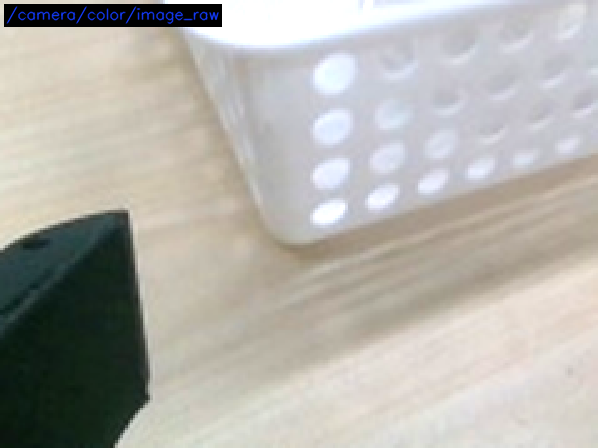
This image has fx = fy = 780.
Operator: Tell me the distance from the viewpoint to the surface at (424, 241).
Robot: about 0.204 m
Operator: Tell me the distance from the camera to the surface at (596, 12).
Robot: about 0.163 m
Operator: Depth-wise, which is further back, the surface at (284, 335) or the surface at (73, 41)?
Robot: the surface at (73, 41)
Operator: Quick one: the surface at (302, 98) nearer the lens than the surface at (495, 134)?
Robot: yes
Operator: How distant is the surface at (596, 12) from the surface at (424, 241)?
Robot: about 0.074 m
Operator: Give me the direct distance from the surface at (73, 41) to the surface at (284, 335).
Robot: about 0.128 m
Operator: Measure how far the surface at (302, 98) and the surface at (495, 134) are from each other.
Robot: about 0.060 m
